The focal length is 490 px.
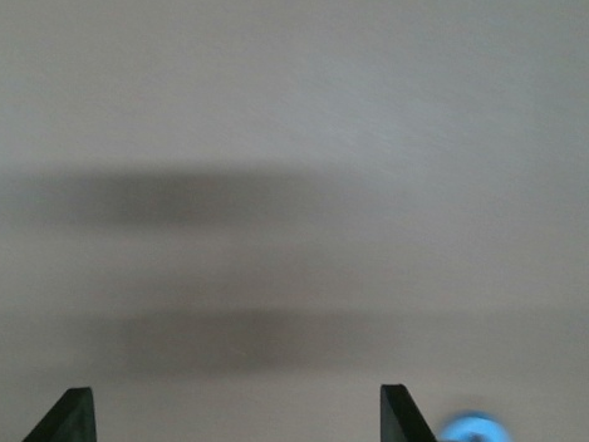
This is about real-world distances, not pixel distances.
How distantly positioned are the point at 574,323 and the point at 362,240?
12.1cm

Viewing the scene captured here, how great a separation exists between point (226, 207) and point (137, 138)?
5.7cm

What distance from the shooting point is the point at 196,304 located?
0.255 m

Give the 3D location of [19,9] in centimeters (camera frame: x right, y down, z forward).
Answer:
(-13.8, -10.6, 23.4)

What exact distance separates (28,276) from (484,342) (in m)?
0.244

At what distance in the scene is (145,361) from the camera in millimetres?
258

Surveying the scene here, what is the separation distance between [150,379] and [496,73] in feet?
0.788

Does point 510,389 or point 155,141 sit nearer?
point 155,141

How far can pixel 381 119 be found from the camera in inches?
9.70

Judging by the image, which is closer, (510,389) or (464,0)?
(464,0)

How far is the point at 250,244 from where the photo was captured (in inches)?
9.93

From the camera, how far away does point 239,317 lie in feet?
0.842

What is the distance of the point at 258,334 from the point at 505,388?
0.445 ft

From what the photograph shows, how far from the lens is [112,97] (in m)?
0.241

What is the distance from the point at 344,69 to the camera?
0.243m

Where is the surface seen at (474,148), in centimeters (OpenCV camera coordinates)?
(9.1, -3.7, 25.0)

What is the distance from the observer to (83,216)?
0.248 meters

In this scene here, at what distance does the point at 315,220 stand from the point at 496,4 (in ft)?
0.455

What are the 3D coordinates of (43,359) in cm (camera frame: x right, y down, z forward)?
(-13.6, 7.5, 25.6)

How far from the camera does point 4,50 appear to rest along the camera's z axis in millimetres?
236
